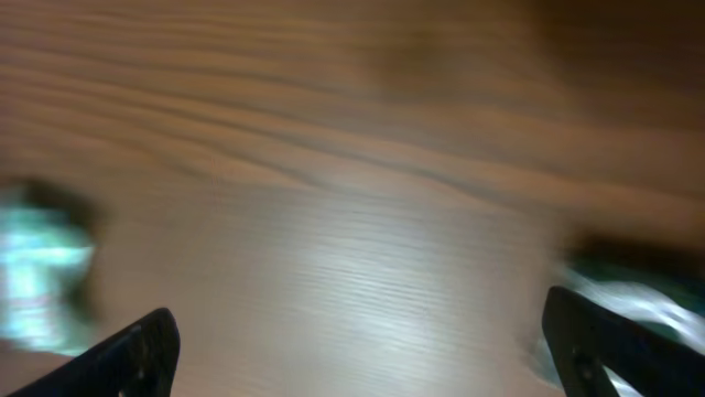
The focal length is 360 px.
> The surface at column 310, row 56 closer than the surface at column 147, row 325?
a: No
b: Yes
a
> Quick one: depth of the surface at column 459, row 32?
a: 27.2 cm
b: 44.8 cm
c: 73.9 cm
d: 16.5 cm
d
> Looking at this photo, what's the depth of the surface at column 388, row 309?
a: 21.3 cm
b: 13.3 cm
a
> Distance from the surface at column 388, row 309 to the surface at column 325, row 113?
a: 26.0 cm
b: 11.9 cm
b
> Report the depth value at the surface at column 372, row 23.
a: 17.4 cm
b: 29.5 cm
a
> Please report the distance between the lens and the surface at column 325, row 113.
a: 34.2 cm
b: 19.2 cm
b
